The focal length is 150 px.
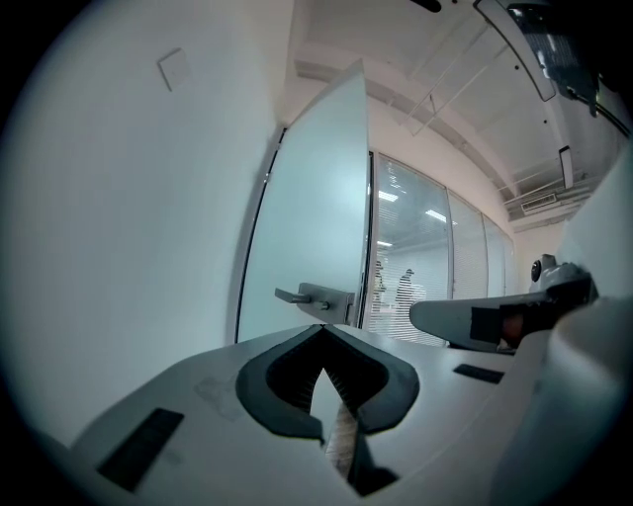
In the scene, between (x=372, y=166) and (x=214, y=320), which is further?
(x=372, y=166)

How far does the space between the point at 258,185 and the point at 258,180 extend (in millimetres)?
42

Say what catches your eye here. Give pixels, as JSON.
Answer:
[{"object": "door", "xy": [316, 198]}]

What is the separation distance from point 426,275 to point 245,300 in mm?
1570

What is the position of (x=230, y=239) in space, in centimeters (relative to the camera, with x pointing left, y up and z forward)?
(54.7, 7.5, 84.5)

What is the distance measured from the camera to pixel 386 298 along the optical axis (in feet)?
3.751

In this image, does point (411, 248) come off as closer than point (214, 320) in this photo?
No

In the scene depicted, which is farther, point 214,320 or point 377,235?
point 377,235

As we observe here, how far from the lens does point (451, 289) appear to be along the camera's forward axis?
1.317 metres

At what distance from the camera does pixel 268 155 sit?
1.088 metres

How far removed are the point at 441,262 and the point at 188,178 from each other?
2.016 m

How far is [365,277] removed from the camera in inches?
43.64

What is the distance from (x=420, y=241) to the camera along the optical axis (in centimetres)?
129.4

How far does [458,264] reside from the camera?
1.385m

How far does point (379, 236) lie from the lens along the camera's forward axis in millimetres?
1197

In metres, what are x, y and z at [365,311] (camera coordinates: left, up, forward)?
(-0.352, -0.461, 1.069)

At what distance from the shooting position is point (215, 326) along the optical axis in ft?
2.400

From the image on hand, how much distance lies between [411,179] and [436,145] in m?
1.133
